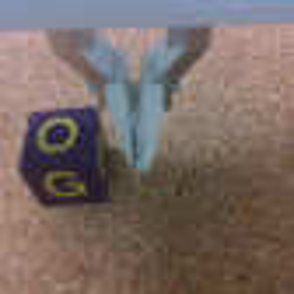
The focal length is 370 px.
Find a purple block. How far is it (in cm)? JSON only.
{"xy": [64, 159], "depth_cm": 15.7}
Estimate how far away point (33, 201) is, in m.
0.189
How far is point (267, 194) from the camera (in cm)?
18.1
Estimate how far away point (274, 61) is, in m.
0.240
